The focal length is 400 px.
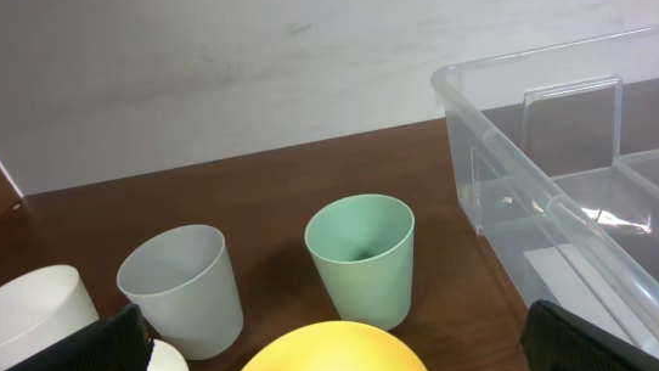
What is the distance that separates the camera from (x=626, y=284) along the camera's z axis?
0.460 feet

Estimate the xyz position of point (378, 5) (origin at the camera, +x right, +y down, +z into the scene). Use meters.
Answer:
(0.068, -0.248, 0.540)

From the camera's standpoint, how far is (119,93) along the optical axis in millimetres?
596

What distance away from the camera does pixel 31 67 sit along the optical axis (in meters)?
0.577

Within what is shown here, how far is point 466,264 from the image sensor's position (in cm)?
33.9

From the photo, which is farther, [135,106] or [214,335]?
[135,106]

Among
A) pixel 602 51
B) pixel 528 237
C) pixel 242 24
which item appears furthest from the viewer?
pixel 242 24

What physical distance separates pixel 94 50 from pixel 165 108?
0.121 meters

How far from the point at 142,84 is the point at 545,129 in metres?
0.543

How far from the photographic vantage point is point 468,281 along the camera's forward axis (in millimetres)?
323

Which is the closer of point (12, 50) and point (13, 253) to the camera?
point (13, 253)

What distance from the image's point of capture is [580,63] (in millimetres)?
372

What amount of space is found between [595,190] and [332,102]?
36.6cm

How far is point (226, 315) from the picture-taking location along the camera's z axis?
0.297m

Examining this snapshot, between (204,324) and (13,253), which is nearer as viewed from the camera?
(204,324)

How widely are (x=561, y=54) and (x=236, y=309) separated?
0.372 meters

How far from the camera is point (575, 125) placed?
15.67 inches

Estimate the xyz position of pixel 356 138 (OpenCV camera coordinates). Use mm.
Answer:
(43, -73, 613)

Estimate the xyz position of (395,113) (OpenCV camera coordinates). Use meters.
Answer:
(0.104, -0.112, 0.614)

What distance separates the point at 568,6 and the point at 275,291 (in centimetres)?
54.9

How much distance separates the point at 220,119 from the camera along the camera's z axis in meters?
0.618

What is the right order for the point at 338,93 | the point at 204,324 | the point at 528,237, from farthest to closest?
the point at 338,93
the point at 204,324
the point at 528,237

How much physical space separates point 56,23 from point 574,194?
685 millimetres
